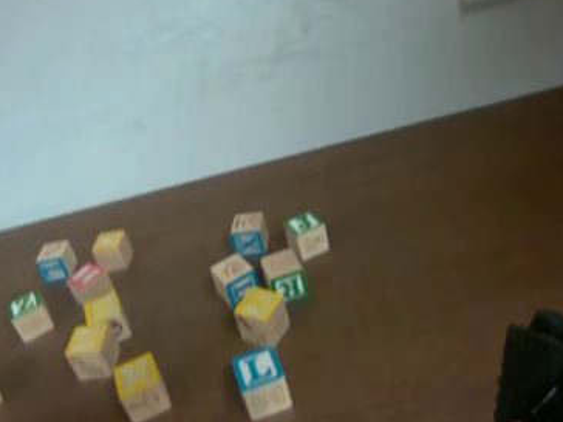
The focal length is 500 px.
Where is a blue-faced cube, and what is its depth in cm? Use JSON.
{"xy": [232, 274], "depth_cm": 44.8}
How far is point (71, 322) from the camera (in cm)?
49.6
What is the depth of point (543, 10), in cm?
62.1
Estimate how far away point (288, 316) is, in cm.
41.2
